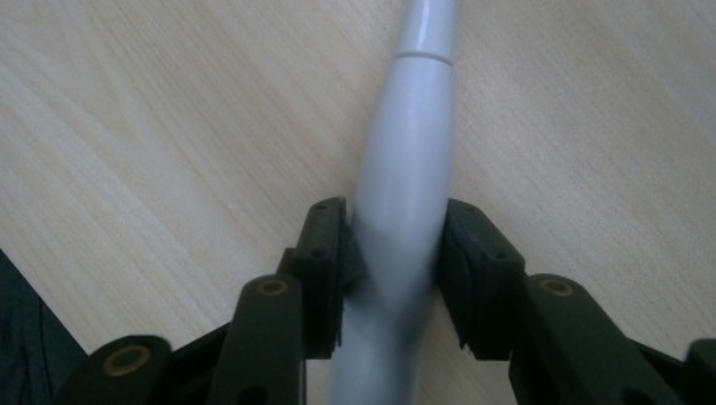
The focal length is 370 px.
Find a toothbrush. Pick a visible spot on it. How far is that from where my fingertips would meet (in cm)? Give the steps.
Where the fingertips would meet: at (386, 223), depth: about 11.2 cm
Toothbrush: at (406, 171), depth: about 8.3 cm
Forward = object depth - fingertip depth = 8.3 - 11.2 = -2.9 cm
Right of the fingertips: about 0.2 cm
Down from the fingertips: about -1.4 cm
Straight-line distance = sqrt(forward^2 + right^2 + down^2) = sqrt((-2.9)^2 + 0.2^2 + (-1.4)^2) = 3.2 cm
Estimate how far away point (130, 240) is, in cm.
12.7
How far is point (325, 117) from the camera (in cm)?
11.7
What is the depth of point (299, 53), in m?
0.116
